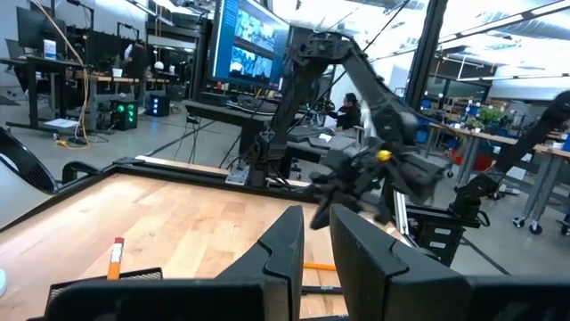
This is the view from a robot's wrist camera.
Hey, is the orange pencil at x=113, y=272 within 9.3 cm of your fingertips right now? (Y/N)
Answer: N
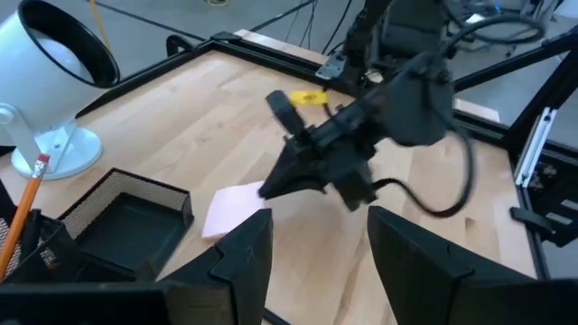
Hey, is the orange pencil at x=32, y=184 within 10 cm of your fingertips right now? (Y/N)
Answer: N
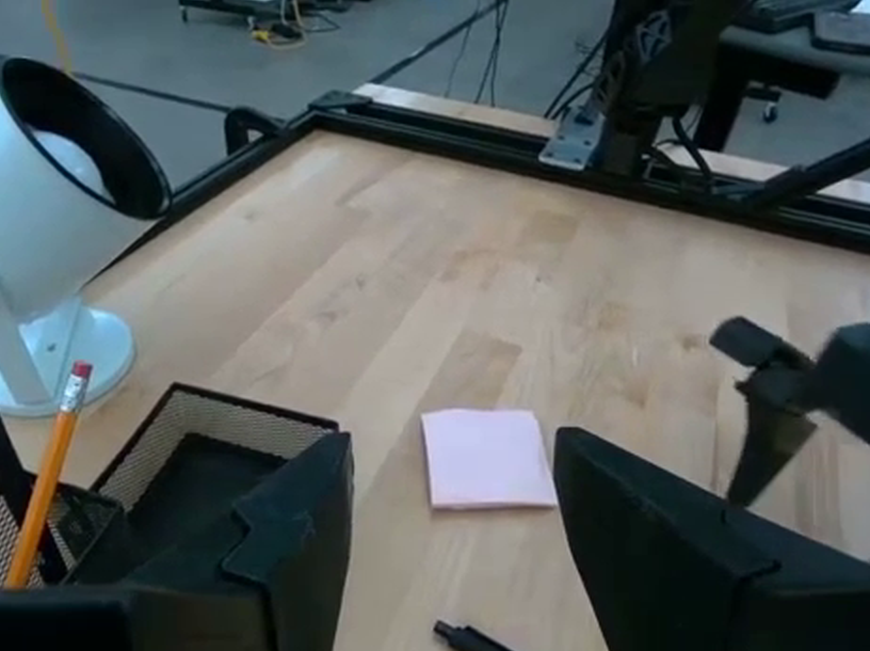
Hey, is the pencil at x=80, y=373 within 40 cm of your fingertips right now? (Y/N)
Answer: Y
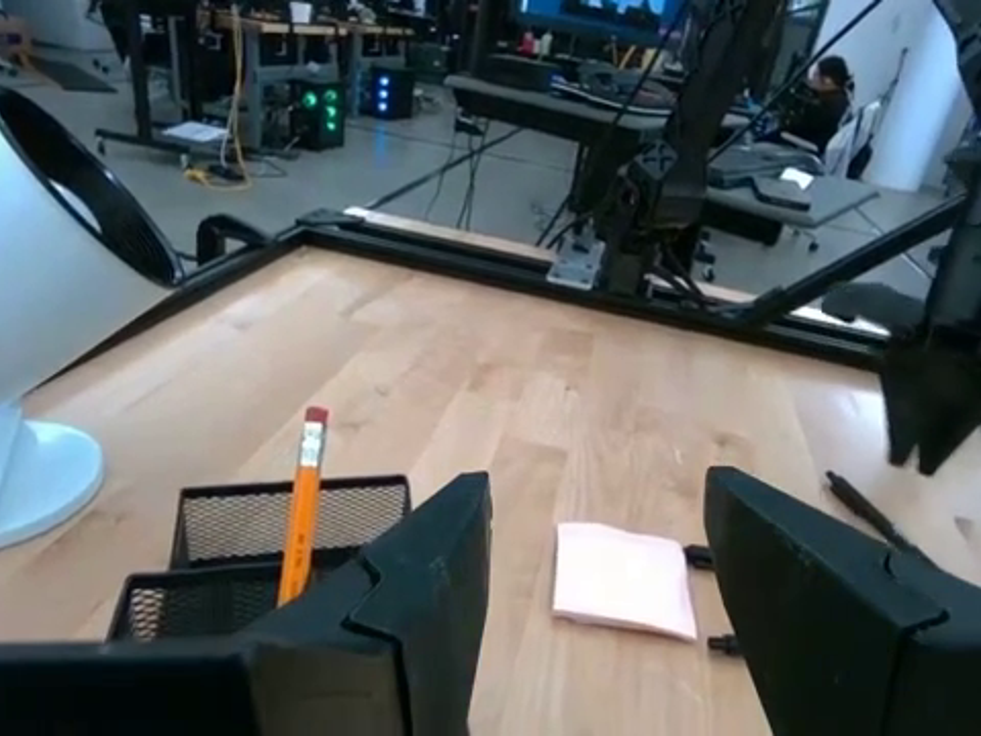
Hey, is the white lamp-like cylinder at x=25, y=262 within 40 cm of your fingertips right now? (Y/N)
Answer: Y
